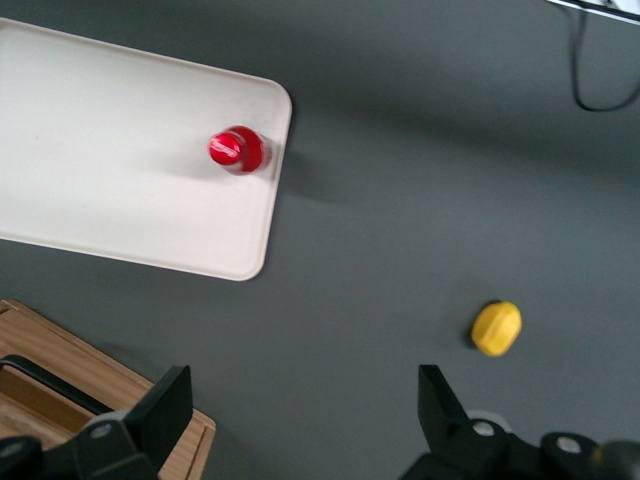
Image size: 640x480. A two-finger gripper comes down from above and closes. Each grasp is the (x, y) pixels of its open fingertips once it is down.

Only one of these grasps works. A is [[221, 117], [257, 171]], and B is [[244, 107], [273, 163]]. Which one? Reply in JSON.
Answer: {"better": "A", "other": "misses"}

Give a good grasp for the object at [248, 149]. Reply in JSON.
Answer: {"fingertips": [[230, 180], [242, 123]]}

